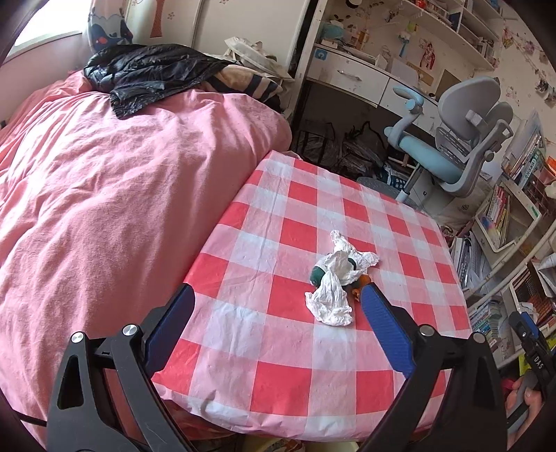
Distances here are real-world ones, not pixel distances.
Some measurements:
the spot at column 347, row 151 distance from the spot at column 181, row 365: 58.1 inches
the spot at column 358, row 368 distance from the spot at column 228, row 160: 14.8 inches
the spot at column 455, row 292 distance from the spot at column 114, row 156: 26.5 inches
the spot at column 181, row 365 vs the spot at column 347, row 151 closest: the spot at column 181, row 365
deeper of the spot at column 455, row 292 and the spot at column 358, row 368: the spot at column 455, row 292
